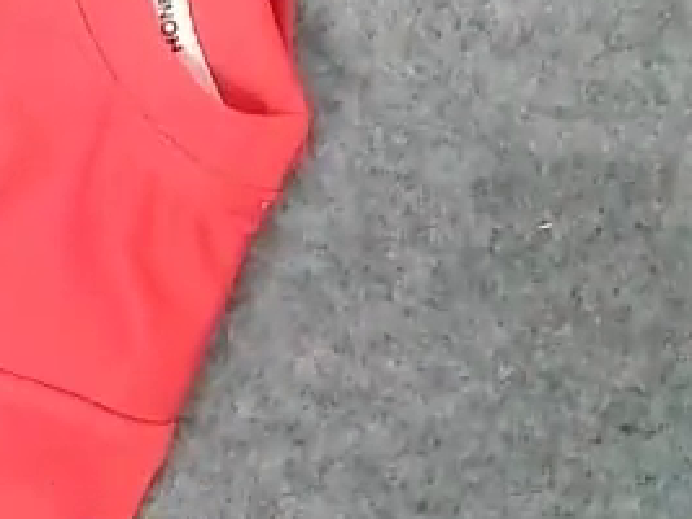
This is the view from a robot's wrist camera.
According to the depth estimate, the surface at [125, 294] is 0.250 meters from the camera.
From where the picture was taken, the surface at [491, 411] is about 0.289 meters away.
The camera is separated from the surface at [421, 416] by 0.285 meters.
